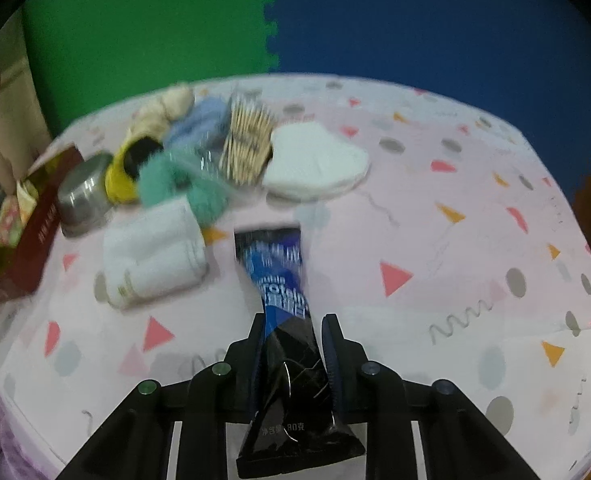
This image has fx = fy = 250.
the surface at column 326, row 102 depth - 13.2 inches
the surface at column 488, row 204 camera depth - 8.4 inches
spatial distance the surface at column 396, row 93 to the surface at column 262, row 186 - 13.4 inches
viewer distance to the surface at column 396, row 93 - 14.7 inches
farther from lens, the surface at column 447, row 301 or the surface at column 204, row 112 - The surface at column 204, row 112
the surface at column 262, row 186 vs the surface at column 197, row 363 farther - The surface at column 262, row 186
